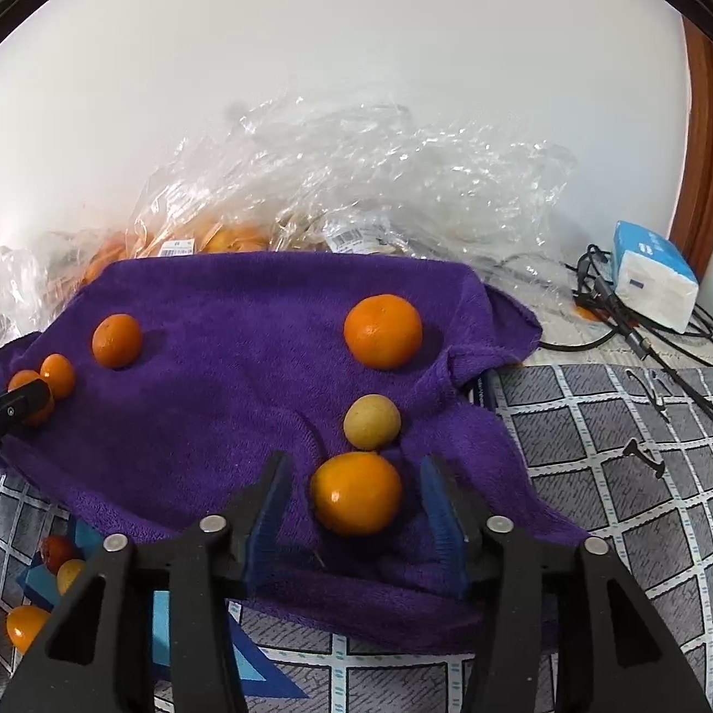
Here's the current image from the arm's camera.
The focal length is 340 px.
> With the gripper opened to 9 cm, will the orange at x=384, y=328 fit between the fingers?
Yes
> I want to know how far the orange at x=384, y=328 is from the camera.
16.9 cm
